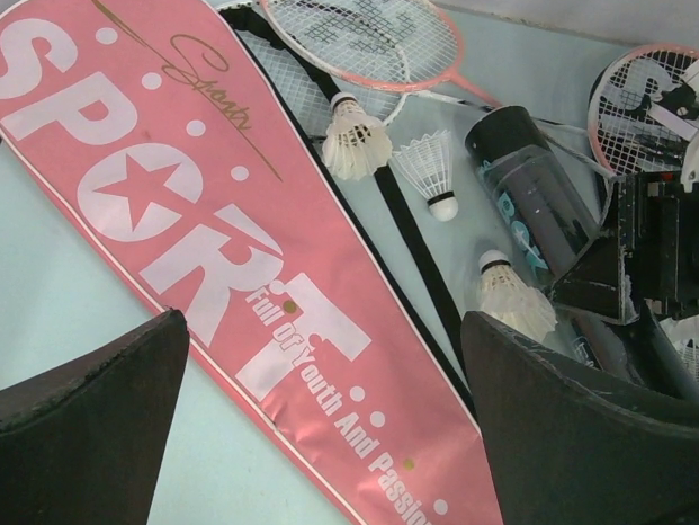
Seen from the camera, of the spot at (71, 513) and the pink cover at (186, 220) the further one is the pink cover at (186, 220).
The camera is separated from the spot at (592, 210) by 51.0 cm.
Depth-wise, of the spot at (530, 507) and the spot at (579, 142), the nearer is the spot at (530, 507).
